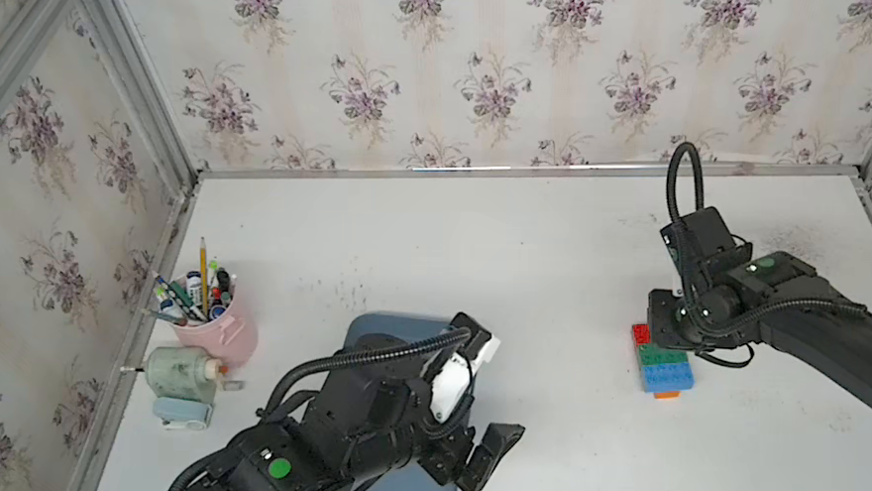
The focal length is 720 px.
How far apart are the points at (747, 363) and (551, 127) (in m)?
0.613
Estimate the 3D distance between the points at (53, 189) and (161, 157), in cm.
27.2
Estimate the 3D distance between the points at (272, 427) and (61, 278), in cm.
57.9
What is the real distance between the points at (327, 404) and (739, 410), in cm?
61.6
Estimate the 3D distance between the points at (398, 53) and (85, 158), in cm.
46.8
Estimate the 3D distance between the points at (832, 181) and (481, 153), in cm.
61.4
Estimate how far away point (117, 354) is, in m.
1.062
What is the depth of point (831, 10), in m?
1.069
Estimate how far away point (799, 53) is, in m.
1.127
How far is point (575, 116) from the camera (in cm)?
121.5
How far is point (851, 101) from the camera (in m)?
1.187
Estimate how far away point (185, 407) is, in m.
0.915
